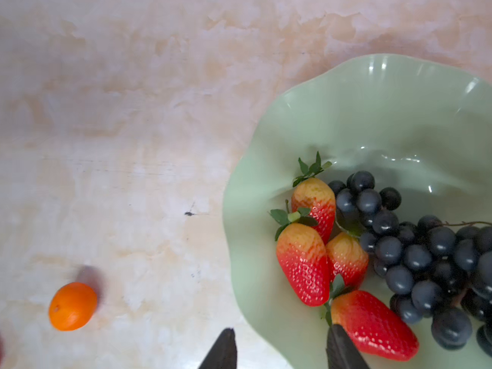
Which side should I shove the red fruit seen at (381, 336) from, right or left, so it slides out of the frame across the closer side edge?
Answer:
left
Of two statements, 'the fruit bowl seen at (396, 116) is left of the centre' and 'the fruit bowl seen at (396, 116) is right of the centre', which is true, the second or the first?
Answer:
the second
